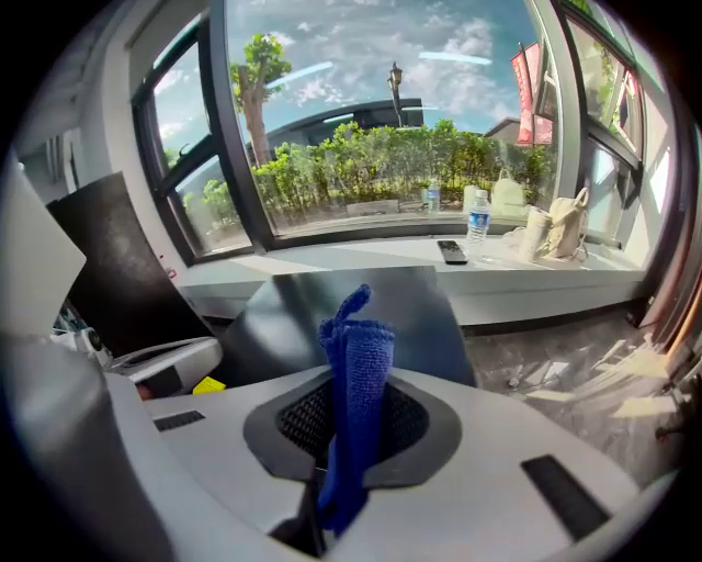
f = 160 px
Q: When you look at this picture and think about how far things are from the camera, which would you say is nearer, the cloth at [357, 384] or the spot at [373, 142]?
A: cloth at [357, 384]
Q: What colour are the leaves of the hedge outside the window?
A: The leaves of the hedge are green.
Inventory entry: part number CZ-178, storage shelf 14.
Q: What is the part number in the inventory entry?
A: The part number is CZ-178.
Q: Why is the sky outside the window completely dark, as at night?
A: The sky isn't dark; it is a bright daytime sky, blue with white clouds.
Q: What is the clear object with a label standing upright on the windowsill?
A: It is a plastic water bottle.
